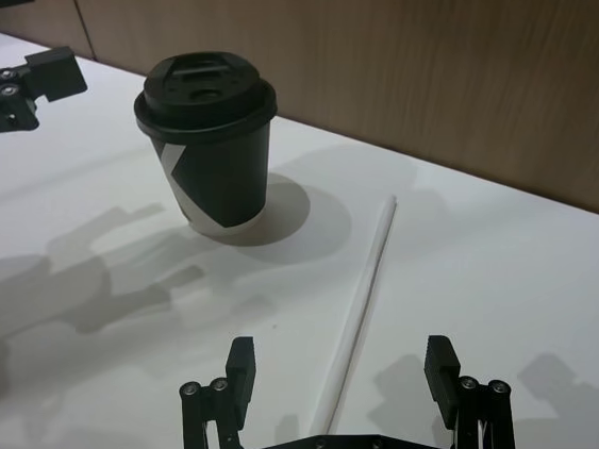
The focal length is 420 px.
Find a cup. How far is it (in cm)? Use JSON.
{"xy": [204, 105], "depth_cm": 23.6}
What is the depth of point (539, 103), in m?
0.31
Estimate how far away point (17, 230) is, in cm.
31.6
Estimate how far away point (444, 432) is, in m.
0.22
